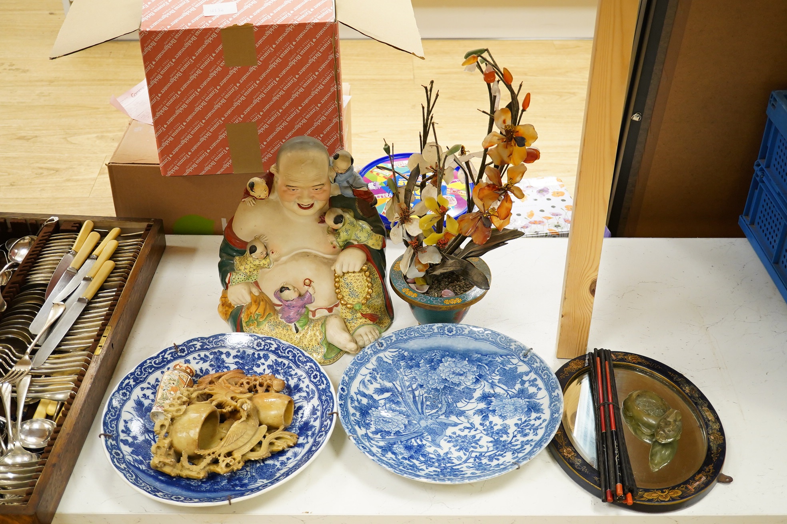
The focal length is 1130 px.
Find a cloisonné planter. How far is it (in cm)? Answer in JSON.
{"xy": [438, 304], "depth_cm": 159.4}
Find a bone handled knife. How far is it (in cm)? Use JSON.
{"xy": [72, 315], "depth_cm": 162.4}
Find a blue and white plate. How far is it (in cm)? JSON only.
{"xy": [207, 361], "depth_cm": 159.5}
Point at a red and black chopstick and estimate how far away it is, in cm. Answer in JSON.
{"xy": [610, 433], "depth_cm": 148.4}
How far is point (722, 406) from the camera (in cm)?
157.4
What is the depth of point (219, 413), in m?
1.497
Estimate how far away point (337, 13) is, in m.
1.601
